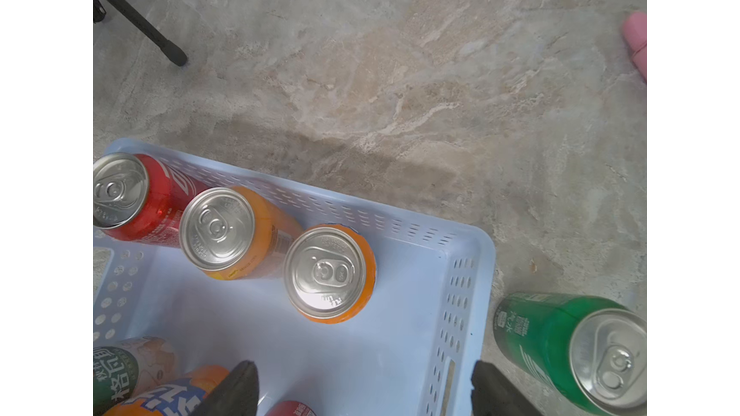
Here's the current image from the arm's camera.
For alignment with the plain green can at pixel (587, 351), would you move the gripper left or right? right
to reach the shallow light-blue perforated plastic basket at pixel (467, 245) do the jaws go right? yes
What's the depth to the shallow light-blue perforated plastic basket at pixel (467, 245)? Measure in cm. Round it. 23cm
